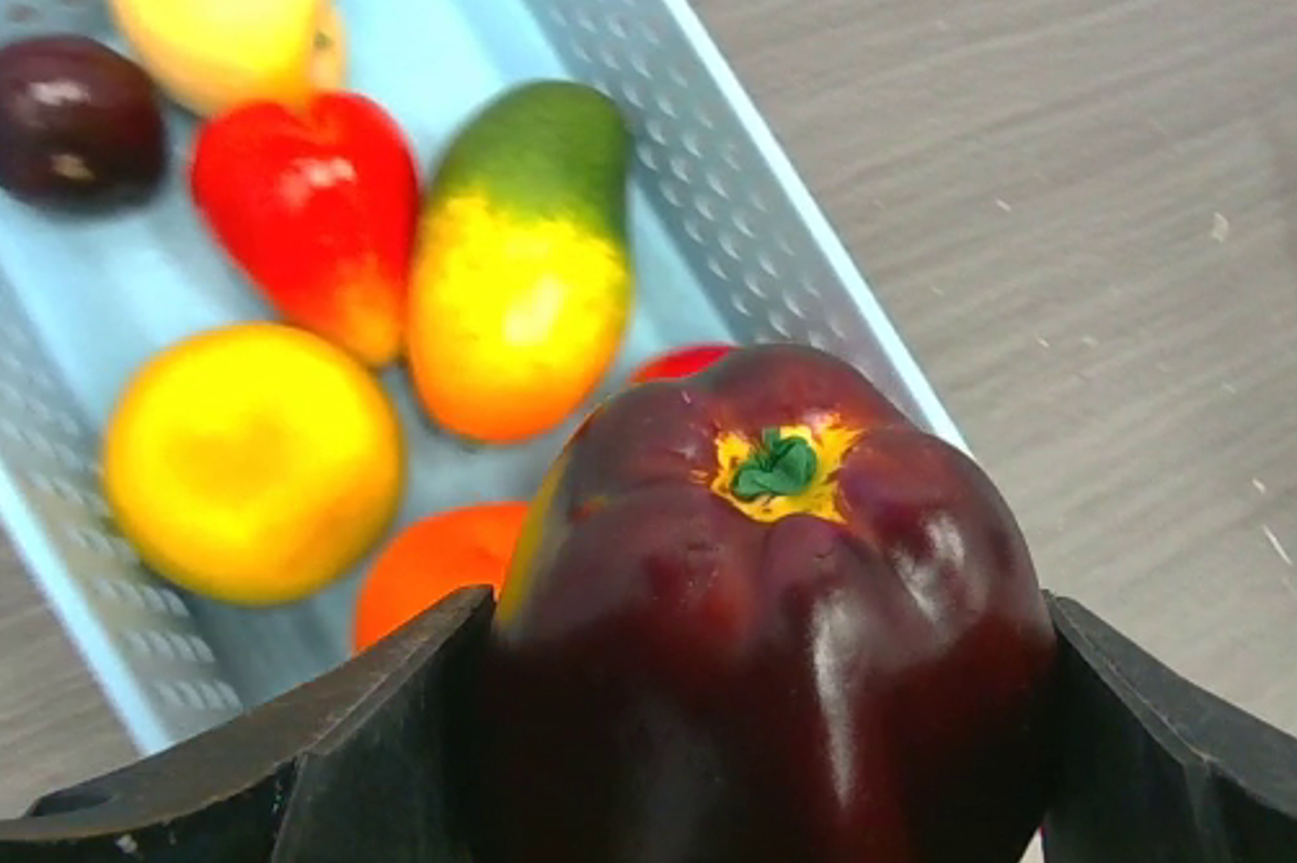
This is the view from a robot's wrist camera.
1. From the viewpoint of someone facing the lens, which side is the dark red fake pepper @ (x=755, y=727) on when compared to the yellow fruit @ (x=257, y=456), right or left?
Left
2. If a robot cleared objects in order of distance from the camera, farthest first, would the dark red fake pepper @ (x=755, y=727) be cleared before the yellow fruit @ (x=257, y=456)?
No
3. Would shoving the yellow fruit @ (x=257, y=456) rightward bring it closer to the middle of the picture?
Yes
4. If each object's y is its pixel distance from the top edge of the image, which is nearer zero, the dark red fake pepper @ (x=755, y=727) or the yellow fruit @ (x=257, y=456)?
The yellow fruit
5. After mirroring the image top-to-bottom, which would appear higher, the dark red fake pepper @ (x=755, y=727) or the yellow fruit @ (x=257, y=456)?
The dark red fake pepper
